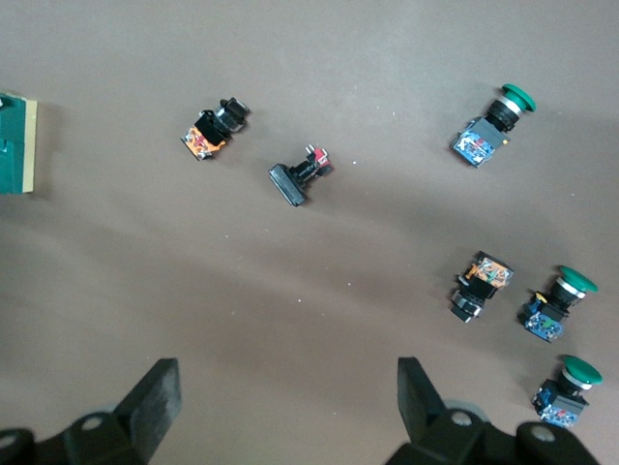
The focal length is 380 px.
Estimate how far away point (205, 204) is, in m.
0.46
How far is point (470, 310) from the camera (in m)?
0.41
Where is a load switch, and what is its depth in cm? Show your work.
Pixel: (303, 175)
Edges: (280, 191), (327, 154)
Size in the image = √((327 - 280)² + (191 - 154)²) = 60 px
True size ≈ 6.5 cm
Distance = focal length · true size / size in the image = 380 · 6.5 / 60 = 41.2 cm
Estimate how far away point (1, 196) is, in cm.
51.4
